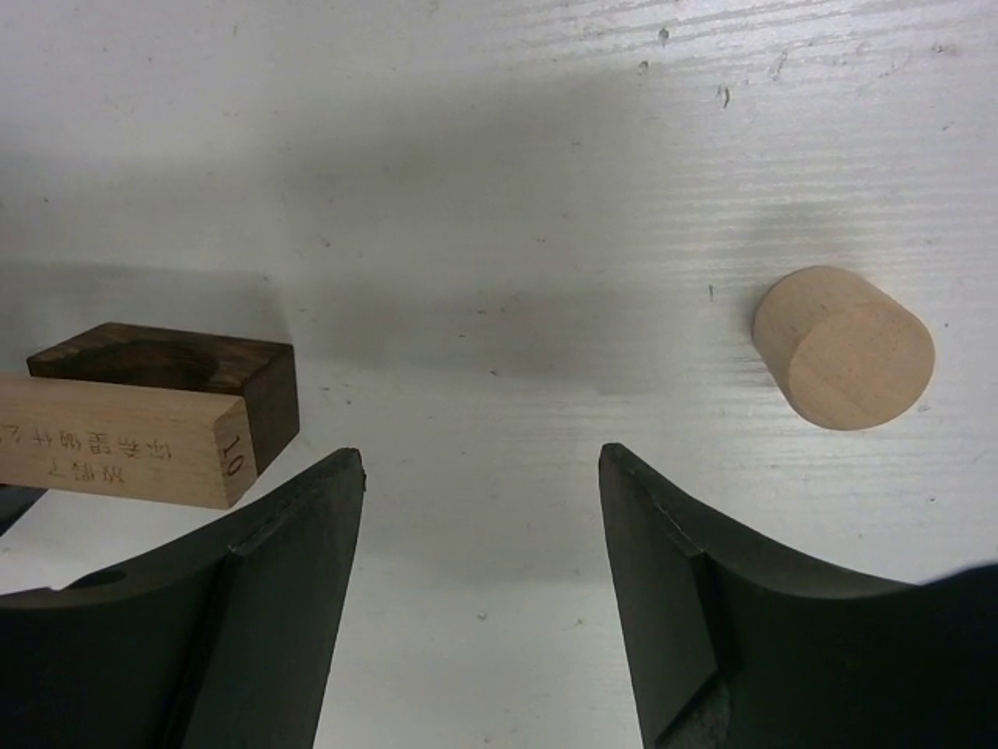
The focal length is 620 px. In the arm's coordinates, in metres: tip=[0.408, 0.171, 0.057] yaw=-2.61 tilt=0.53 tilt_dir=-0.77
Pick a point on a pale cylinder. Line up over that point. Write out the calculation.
Pale cylinder: at (850, 358)
Going straight down, the gripper lands at: (498, 414)
Offset right in the picture ≈ 0.077 m
Offset up in the picture ≈ 0.030 m
Picture right, in the arm's axes = (cos(yaw), sin(yaw)) = (cos(-2.61), sin(-2.61)) = (-0.862, -0.507)
Picture up, in the arm's axes = (-sin(yaw), cos(yaw)) = (0.507, -0.862)
Move = offset right × picture right + offset up × picture up = 0.077 × (-0.862, -0.507) + 0.030 × (0.507, -0.862) = (-0.051, -0.065) m
Target = tip + move = (0.408, 0.171) + (-0.051, -0.065) = (0.357, 0.106) m
Length of the move = √((-0.051)² + (-0.065)²) = 0.083 m
Lined up before moving (within 0.02 m)? 0.083 ≥ 0.02, so no
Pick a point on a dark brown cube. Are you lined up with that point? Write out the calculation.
Dark brown cube: at (116, 351)
Going straight down, the gripper lands at: (498, 414)
Offset right in the picture ≈ -0.101 m
Offset up in the picture ≈ 0.021 m
Picture right, in the arm's axes = (cos(yaw), sin(yaw)) = (cos(-2.61), sin(-2.61)) = (-0.862, -0.507)
Picture up, in the arm's axes = (-sin(yaw), cos(yaw)) = (0.507, -0.862)
Move = offset right × picture right + offset up × picture up = -0.101 × (-0.862, -0.507) + 0.021 × (0.507, -0.862) = (0.098, 0.033) m
Target = tip + move = (0.408, 0.171) + (0.098, 0.033) = (0.506, 0.204) m
Length of the move = √(0.098² + 0.033²) = 0.103 m
Lined up (within 0.02 m)? 0.103 ≥ 0.02, so no
